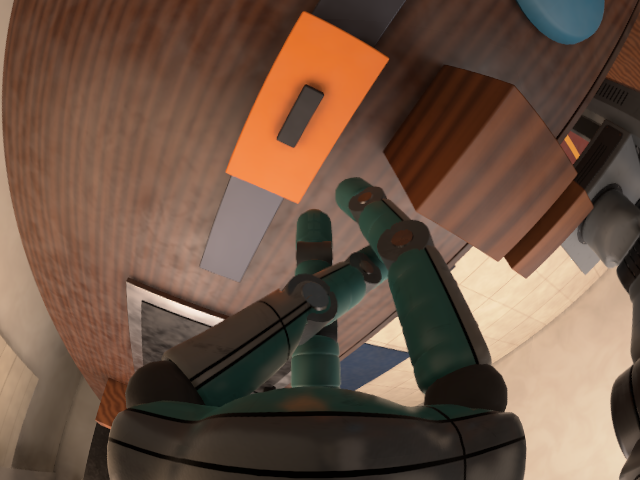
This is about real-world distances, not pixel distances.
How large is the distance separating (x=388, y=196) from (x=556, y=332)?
3.540 meters

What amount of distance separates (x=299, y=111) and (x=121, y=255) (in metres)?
0.442

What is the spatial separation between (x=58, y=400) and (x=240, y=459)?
344.8cm

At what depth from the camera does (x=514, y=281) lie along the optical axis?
6.375 feet

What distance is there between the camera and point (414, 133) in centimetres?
28.0

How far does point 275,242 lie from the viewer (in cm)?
43.3

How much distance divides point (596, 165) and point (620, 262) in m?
0.201

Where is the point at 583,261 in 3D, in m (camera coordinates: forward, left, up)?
(0.484, -0.659, -0.054)

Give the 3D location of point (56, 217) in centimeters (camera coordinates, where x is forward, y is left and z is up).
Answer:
(38.0, 51.8, 4.4)

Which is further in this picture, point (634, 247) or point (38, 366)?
point (38, 366)

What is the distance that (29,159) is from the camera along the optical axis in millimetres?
297

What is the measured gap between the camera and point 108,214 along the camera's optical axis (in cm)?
38.5

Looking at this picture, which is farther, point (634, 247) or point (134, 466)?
point (634, 247)

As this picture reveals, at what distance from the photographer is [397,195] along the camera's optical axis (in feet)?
1.258

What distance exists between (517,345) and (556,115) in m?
3.614

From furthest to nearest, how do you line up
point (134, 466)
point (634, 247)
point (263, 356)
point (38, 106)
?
point (634, 247) > point (38, 106) > point (263, 356) > point (134, 466)

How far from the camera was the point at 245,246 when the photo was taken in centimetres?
41.4

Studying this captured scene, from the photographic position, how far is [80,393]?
2.089 metres

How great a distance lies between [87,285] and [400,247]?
2.369ft

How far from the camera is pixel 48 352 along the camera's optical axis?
1445 mm

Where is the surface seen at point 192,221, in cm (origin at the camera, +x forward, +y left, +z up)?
(40.3, 19.6, 2.8)

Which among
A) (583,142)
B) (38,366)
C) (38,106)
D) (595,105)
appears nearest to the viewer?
(38,106)

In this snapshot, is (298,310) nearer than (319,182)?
Yes
